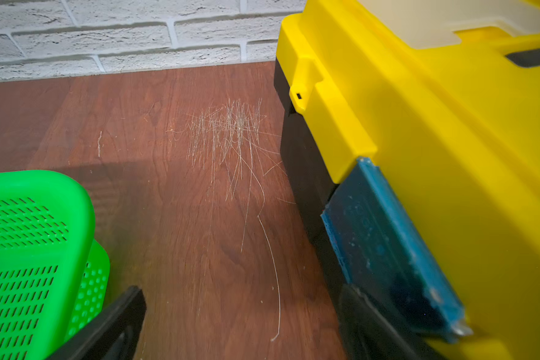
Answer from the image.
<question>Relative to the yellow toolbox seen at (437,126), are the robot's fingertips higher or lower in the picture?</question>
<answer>lower</answer>
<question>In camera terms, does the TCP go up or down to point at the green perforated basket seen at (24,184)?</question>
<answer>up</answer>
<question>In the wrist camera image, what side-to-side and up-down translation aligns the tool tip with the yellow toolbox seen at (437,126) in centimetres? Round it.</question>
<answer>right 7, then up 7</answer>
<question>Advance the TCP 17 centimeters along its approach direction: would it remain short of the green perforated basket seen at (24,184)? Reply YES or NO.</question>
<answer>NO</answer>
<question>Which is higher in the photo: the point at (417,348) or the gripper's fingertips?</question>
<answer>the gripper's fingertips</answer>
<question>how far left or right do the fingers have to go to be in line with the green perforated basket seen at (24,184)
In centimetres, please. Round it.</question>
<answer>left 18</answer>
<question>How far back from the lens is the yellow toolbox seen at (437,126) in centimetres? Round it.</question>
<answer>7</answer>
